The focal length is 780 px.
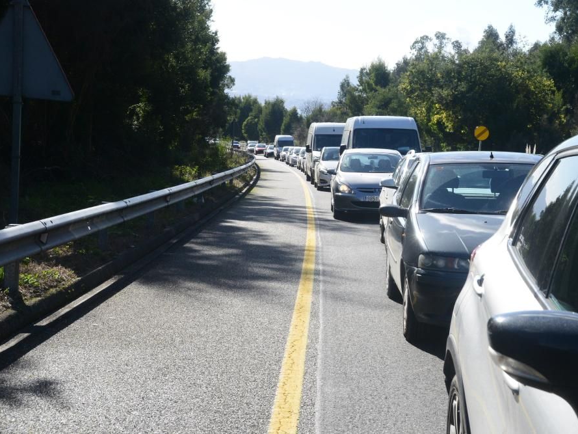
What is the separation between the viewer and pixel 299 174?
44.9m

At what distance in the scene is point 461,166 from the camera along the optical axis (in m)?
8.00

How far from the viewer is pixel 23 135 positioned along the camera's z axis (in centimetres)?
1807

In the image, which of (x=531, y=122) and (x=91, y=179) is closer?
(x=91, y=179)

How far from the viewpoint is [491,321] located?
1.86 metres

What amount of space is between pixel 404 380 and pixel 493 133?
58.3 metres

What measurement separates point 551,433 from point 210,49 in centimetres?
4834

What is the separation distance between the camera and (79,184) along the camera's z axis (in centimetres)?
1785

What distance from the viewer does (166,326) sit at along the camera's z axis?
6727 mm

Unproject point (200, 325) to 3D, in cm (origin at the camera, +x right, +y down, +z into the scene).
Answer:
(-77, 95, 680)

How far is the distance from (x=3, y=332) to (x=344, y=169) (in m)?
12.8

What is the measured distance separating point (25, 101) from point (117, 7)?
2.96m

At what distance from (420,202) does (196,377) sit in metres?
3.25

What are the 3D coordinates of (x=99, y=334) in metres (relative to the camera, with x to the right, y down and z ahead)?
(-1.57, 0.97, 6.44)

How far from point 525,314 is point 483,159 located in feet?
21.2

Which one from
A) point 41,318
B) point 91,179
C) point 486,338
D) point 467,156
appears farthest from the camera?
point 91,179

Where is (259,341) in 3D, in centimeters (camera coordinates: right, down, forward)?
(-24, 101, 629)

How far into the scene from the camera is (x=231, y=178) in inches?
953

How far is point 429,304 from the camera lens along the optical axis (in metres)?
5.95

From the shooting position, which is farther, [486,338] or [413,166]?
[413,166]

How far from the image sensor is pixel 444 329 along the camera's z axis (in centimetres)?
663

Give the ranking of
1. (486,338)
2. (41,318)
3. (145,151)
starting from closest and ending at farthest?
(486,338) → (41,318) → (145,151)

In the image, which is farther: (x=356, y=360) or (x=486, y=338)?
(x=356, y=360)
